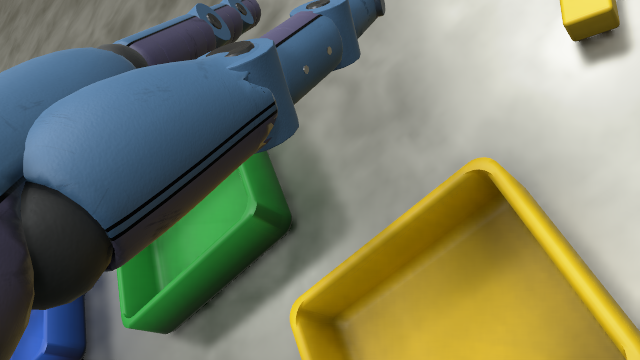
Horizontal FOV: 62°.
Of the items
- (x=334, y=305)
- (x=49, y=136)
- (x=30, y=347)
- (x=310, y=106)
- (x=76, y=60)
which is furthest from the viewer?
(x=30, y=347)

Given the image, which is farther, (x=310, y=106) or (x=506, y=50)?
(x=310, y=106)

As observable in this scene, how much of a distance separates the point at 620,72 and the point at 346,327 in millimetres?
170

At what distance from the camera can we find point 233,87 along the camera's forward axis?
10.7 cm

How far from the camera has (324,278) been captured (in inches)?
9.58

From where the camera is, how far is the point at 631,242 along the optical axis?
0.20 meters

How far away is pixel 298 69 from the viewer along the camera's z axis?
0.13 m

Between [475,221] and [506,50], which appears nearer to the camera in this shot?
[475,221]

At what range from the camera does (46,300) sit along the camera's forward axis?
82 mm

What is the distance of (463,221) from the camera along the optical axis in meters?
0.24

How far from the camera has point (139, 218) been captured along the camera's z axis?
89 millimetres

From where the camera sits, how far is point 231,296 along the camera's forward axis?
33.2cm

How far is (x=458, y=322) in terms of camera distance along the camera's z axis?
22.9 centimetres

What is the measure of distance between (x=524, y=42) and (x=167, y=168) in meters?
0.22

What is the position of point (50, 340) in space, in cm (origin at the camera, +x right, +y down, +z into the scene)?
(-20.2, 12.1, 39.7)

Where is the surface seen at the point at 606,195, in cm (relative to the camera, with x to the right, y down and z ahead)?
(11.4, 0.6, 21.1)

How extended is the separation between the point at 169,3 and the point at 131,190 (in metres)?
0.51

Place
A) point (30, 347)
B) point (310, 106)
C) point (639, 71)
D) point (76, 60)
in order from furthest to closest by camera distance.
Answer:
point (30, 347) → point (310, 106) → point (639, 71) → point (76, 60)

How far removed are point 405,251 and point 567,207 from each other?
2.78 inches

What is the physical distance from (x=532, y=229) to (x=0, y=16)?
3.831 ft

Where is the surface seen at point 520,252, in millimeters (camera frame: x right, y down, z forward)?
(84, 30, 222)

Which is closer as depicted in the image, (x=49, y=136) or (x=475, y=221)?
(x=49, y=136)

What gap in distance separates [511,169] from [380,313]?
0.09 metres
